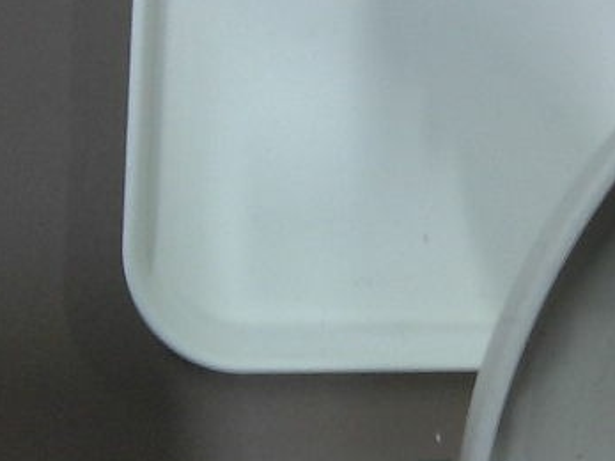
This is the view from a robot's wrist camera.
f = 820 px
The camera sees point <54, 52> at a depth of 9 in.
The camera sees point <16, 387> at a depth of 9 in.
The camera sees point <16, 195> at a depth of 9 in.
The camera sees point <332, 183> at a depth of 9 in.
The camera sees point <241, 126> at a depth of 9 in.
